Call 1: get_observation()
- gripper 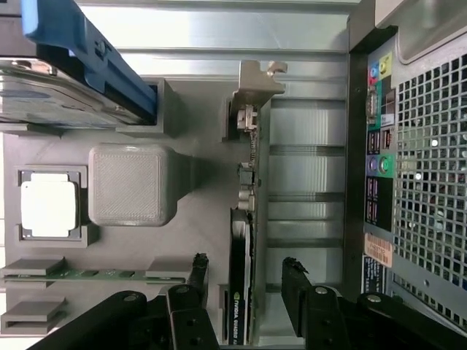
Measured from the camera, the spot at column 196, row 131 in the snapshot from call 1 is 24 cm away.
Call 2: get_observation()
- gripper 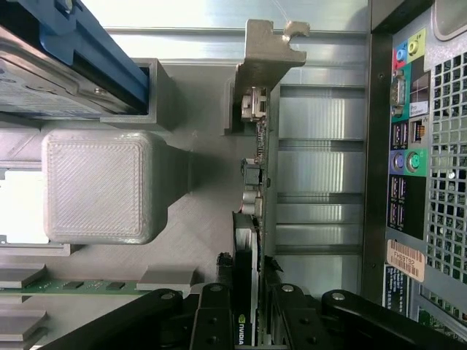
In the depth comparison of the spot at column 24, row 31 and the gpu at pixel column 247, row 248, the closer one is the spot at column 24, row 31.
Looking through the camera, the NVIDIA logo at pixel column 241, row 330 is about 14 cm away.
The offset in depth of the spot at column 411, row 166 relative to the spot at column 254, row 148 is -3 cm.
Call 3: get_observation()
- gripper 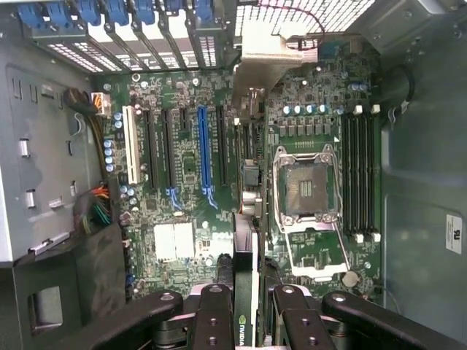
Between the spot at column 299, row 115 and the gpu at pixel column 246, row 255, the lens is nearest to the gpu at pixel column 246, row 255.
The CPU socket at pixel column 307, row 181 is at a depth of 34 cm.
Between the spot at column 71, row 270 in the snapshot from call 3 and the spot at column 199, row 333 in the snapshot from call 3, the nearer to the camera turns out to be the spot at column 199, row 333 in the snapshot from call 3.
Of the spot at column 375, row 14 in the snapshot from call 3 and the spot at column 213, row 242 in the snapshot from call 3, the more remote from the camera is the spot at column 213, row 242 in the snapshot from call 3.
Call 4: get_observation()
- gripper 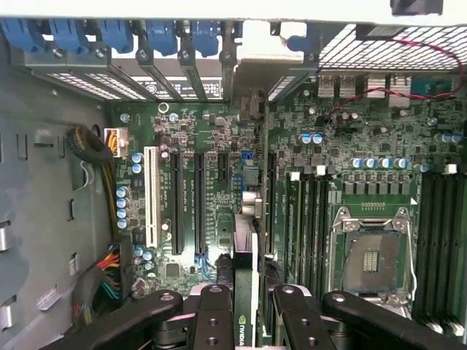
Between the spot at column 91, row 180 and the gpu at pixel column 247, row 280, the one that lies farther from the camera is the spot at column 91, row 180.
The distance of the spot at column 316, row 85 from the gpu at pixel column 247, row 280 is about 18 cm.
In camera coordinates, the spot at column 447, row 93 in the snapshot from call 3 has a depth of 23 cm.
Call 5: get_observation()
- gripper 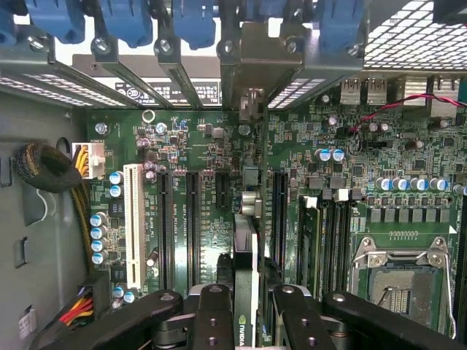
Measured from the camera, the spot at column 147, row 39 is 9 cm away.
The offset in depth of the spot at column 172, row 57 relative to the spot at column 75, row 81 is -2 cm.
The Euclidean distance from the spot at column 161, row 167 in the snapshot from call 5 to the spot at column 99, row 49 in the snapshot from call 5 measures 12 cm.
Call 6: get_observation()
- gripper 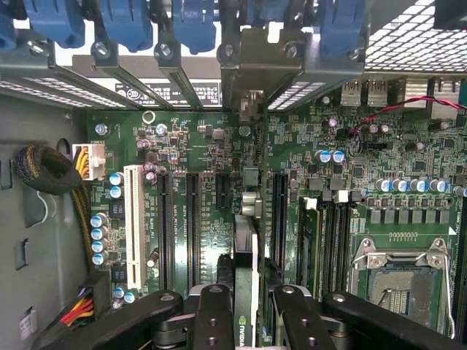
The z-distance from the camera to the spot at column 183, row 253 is 21 cm.
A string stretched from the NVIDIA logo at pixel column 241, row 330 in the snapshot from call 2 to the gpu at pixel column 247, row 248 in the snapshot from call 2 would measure 4 cm.
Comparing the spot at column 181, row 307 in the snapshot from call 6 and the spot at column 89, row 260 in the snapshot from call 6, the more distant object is the spot at column 89, row 260 in the snapshot from call 6.
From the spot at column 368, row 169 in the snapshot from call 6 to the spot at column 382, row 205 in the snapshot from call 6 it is 3 cm.
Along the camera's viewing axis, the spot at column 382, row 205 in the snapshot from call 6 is 21 cm out.
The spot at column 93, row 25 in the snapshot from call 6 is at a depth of 9 cm.
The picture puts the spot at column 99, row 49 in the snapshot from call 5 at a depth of 9 cm.
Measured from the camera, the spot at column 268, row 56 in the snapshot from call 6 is 9 cm away.
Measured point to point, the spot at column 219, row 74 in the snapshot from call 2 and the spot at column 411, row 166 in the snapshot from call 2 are 14 cm apart.
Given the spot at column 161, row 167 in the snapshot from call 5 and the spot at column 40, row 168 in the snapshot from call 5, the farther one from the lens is the spot at column 161, row 167 in the snapshot from call 5.
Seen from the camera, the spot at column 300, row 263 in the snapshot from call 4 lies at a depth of 26 cm.
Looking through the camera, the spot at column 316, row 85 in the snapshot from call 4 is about 24 cm away.
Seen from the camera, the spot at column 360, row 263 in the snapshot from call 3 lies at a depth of 35 cm.
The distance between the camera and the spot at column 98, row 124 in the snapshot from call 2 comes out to 20 cm.
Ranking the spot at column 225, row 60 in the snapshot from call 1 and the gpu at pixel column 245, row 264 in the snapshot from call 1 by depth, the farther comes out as the spot at column 225, row 60 in the snapshot from call 1.
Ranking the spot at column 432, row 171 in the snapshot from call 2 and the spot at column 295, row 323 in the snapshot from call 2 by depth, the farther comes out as the spot at column 432, row 171 in the snapshot from call 2.
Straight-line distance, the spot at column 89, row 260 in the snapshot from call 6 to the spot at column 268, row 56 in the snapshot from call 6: 19 cm.
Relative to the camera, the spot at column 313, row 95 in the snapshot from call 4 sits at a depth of 25 cm.
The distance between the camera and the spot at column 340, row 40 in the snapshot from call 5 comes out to 8 cm.
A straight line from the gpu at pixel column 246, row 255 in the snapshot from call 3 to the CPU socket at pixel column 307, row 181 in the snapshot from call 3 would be 23 cm long.
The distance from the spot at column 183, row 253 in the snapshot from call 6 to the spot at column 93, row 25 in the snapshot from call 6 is 16 cm.
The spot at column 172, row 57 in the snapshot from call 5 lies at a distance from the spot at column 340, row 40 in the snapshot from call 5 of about 5 cm.
